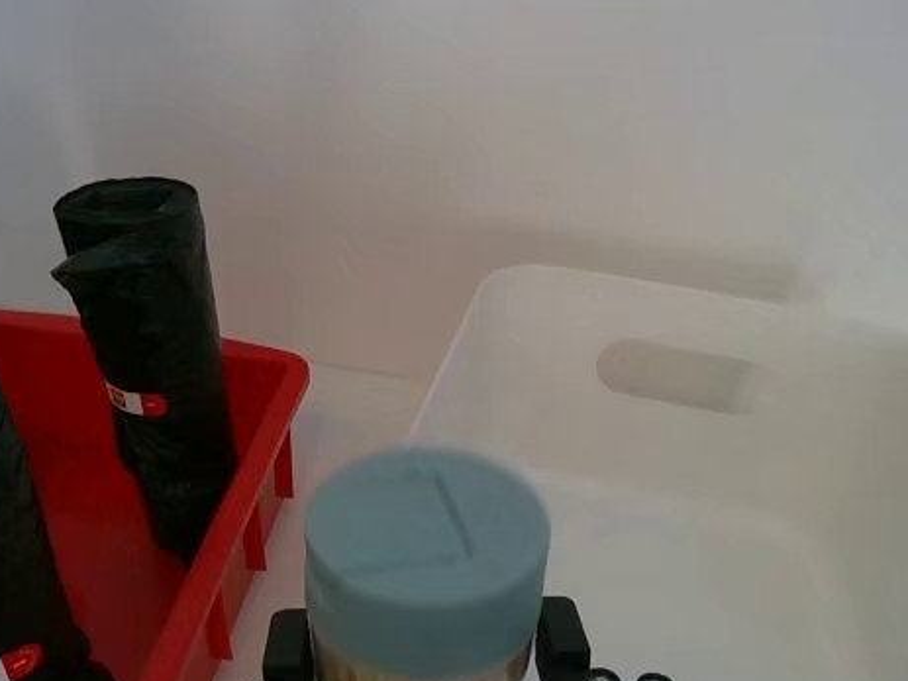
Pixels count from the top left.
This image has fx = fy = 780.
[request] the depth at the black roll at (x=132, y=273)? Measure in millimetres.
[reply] 254 mm
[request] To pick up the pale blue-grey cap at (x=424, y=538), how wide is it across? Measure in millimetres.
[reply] 42 mm
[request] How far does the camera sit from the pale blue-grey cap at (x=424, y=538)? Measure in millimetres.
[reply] 133 mm
